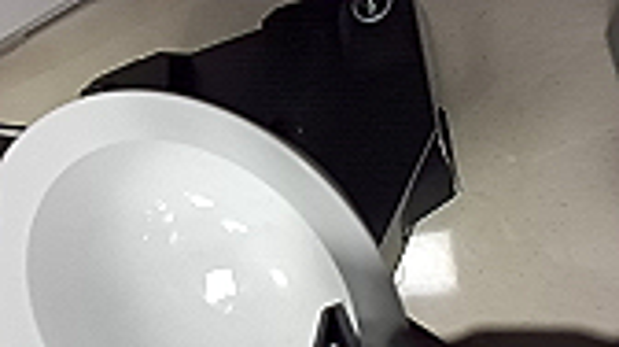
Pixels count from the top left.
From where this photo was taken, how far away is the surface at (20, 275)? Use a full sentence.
The camera sees the surface at (20, 275) at a depth of 15.2 cm.
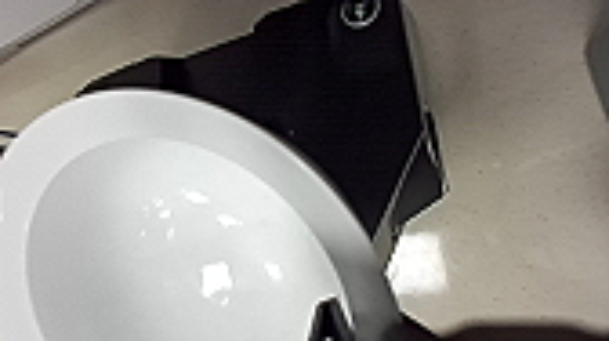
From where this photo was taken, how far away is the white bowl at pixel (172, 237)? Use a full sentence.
The camera sees the white bowl at pixel (172, 237) at a depth of 16.9 cm.
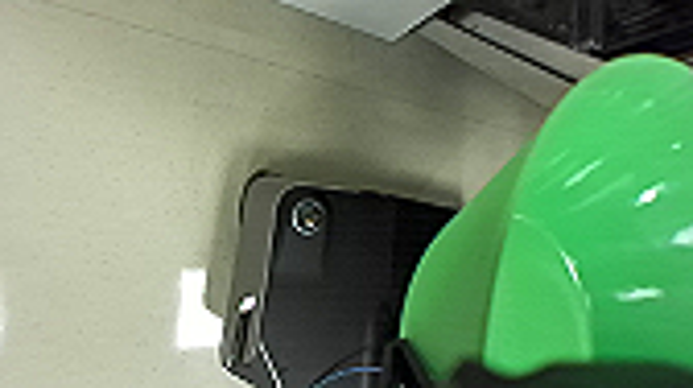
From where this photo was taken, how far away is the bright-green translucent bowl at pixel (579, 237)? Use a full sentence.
The camera sees the bright-green translucent bowl at pixel (579, 237) at a depth of 20.5 cm.
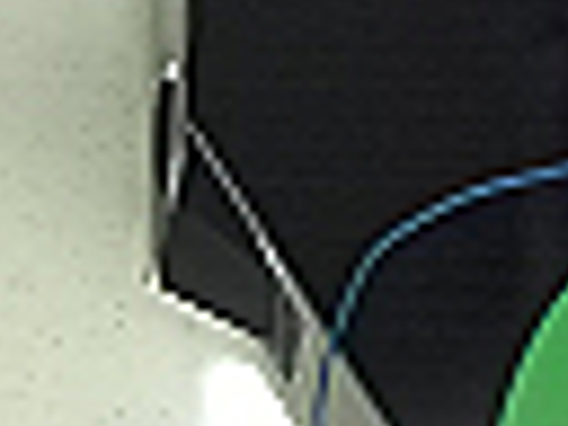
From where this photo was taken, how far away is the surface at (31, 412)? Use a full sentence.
The camera sees the surface at (31, 412) at a depth of 72.6 cm.
